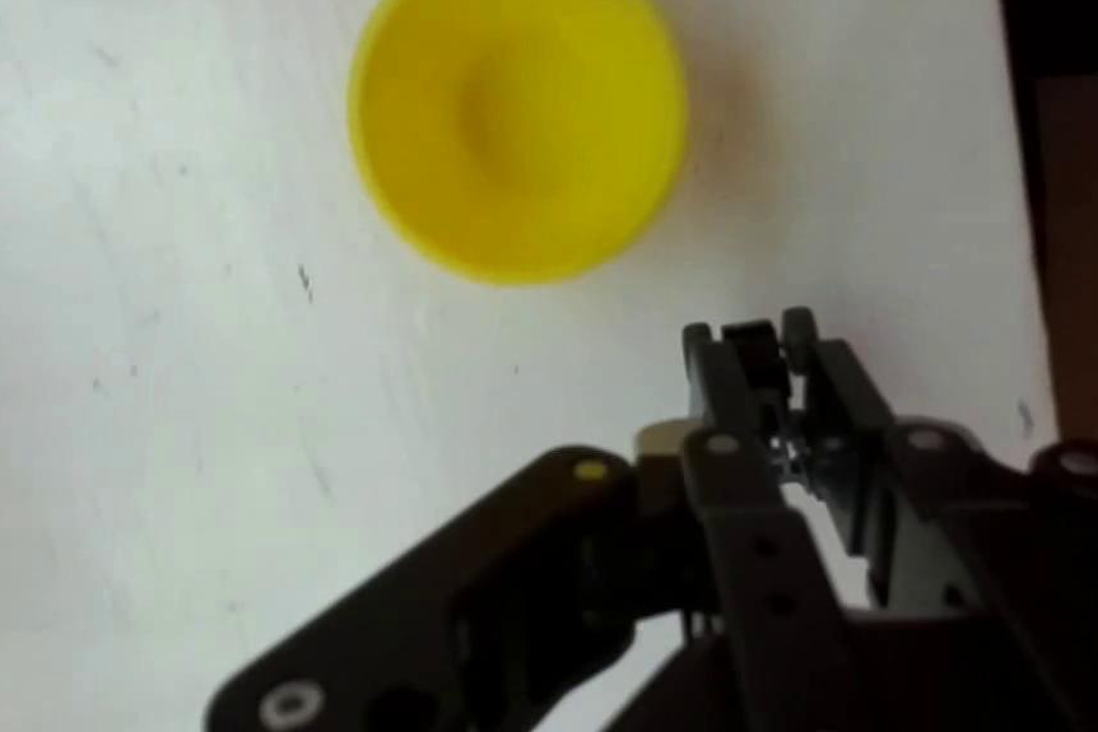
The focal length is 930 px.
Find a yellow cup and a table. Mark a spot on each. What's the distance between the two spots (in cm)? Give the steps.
Yellow cup: at (520, 107), depth ≈ 18.7 cm
Table: at (170, 325), depth ≈ 20.3 cm
Difference in the image plane ≈ 9.0 cm
Depth difference = 20.3 − 18.7 = 1.6 cm
Total distance = √(difference in the image plane² + depth difference²) = √(9.0² + 1.6²) = 9.1 cm
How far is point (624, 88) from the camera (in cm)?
17.6
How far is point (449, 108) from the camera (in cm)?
18.1
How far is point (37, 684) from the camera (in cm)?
21.7
